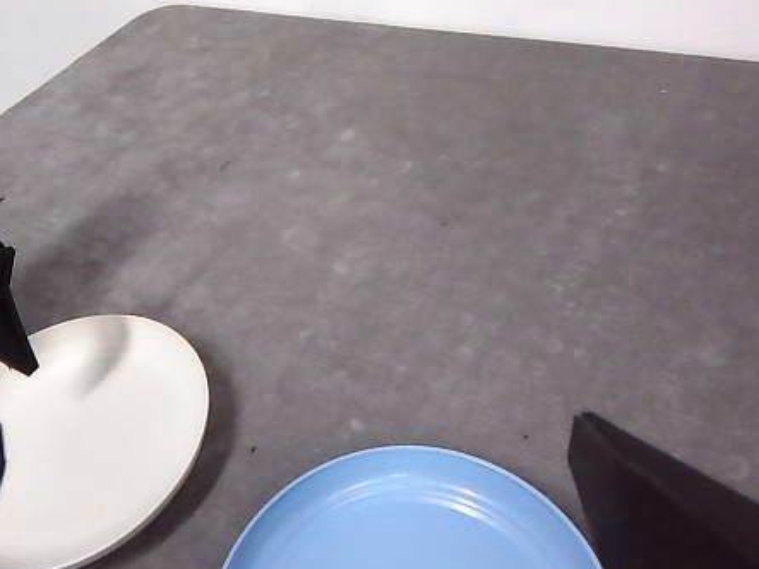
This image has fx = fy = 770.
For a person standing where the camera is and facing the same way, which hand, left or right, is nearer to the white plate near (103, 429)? left
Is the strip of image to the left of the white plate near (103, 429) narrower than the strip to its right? yes
